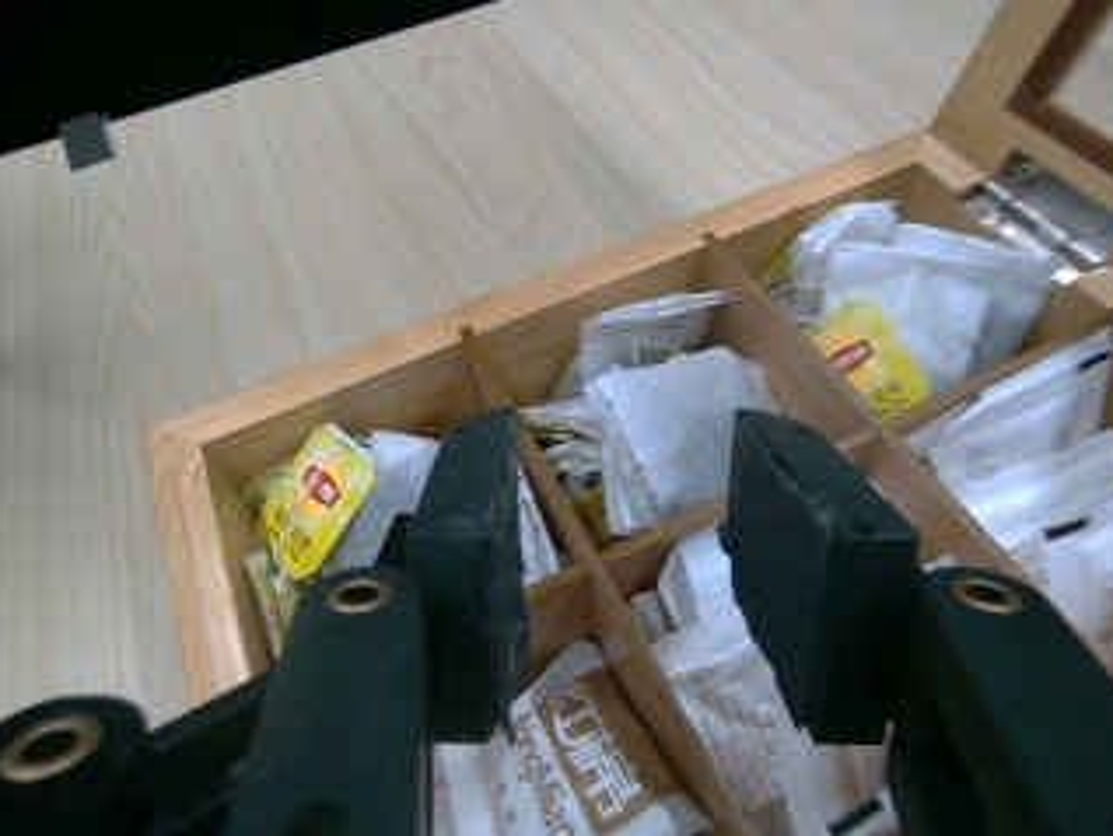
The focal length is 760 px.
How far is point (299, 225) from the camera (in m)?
0.335
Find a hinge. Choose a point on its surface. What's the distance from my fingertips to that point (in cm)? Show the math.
Where the fingertips would meet: pixel (618, 477), depth ≈ 11.2 cm
Hinge: pixel (1041, 215), depth ≈ 19.7 cm
Forward = object depth − fingertip depth = 19.7 − 11.2 = 8.5 cm
Right of the fingertips ≈ 11.8 cm
Down from the fingertips ≈ -6.2 cm
Total distance = √(forward² + right² + down²) = √(8.5² + 11.8² + (-6.2)²) = 15.8 cm
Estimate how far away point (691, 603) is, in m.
0.157
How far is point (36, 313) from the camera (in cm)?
31.6
